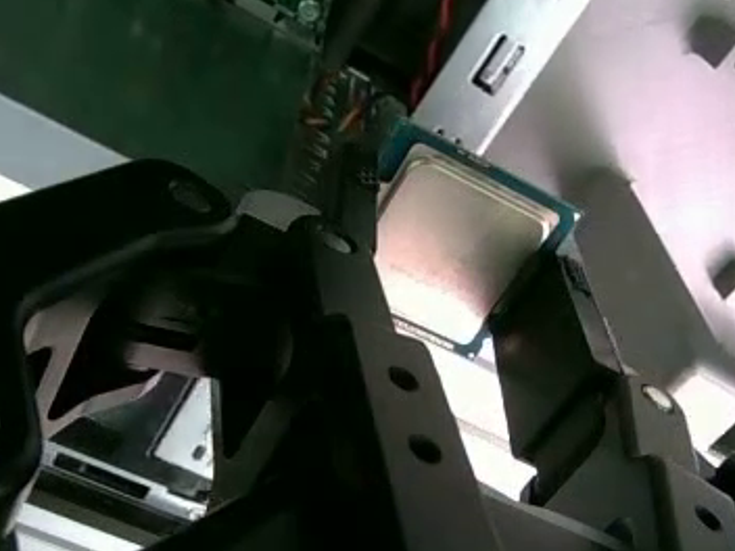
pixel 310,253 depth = 0.109 meters.
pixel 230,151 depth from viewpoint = 0.218 meters.
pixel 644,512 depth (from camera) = 0.094 meters.
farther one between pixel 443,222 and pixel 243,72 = Pixel 243,72.
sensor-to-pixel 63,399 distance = 0.102 meters.
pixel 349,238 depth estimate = 0.119 meters.
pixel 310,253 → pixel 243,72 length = 0.175 meters.
